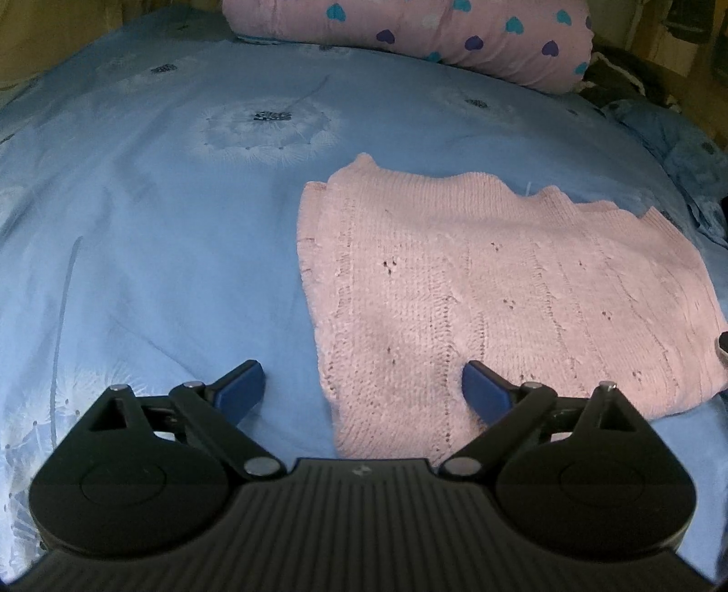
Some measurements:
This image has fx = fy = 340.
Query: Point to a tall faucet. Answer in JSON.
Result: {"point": null}
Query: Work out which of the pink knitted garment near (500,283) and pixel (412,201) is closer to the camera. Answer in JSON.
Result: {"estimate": "pink knitted garment near (500,283)"}
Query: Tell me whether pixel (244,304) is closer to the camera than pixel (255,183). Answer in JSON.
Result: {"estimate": true}
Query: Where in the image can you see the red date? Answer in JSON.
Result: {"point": null}
